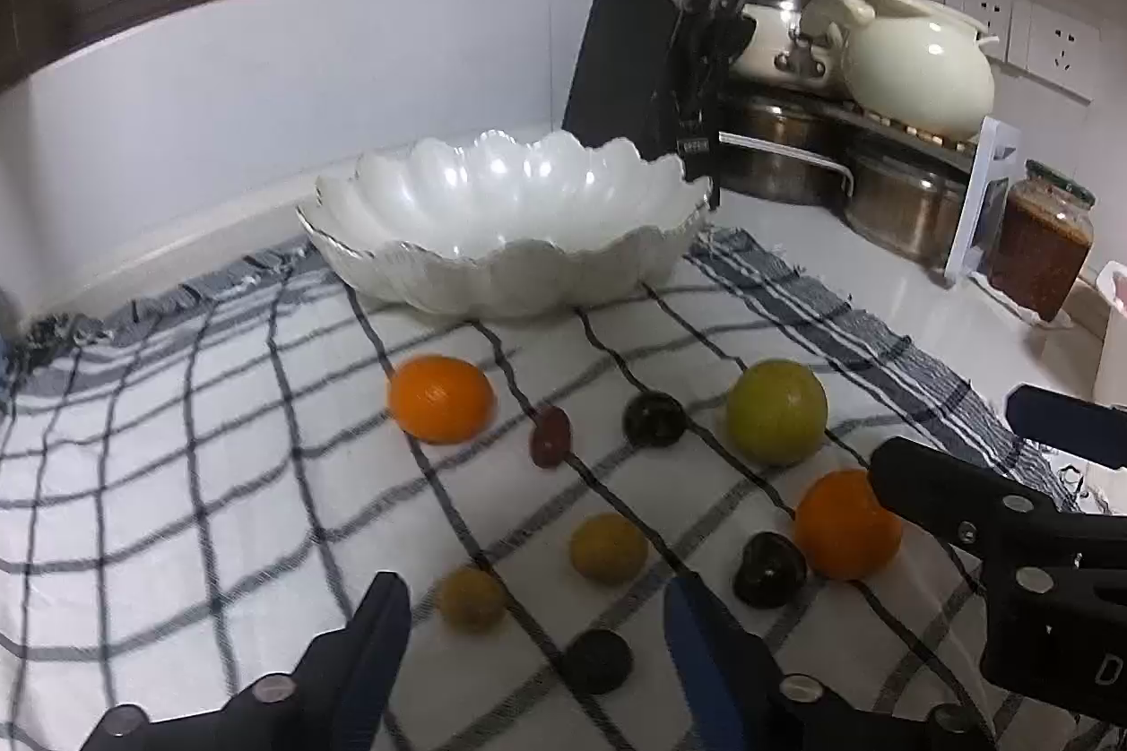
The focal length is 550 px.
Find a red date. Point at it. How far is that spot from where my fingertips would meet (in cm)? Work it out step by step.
Where the fingertips would meet: at (535, 585), depth ~ 13.1 cm
Red date: at (551, 435), depth ~ 24.1 cm
Forward = object depth - fingertip depth = 24.1 - 13.1 = 11.0 cm
Right of the fingertips ~ 0.7 cm
Down from the fingertips ~ -3.7 cm
Total distance = sqrt(forward**2 + right**2 + down**2) = sqrt(11.0**2 + 0.7**2 + (-3.7)**2) = 11.6 cm
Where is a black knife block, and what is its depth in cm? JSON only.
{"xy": [637, 70], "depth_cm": 38.3}
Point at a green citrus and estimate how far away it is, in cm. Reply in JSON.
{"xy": [775, 411], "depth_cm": 22.0}
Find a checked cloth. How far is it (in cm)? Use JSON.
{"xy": [120, 513], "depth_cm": 22.3}
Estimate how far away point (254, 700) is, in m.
0.067
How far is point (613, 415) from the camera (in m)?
0.268
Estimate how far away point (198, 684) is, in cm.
16.4
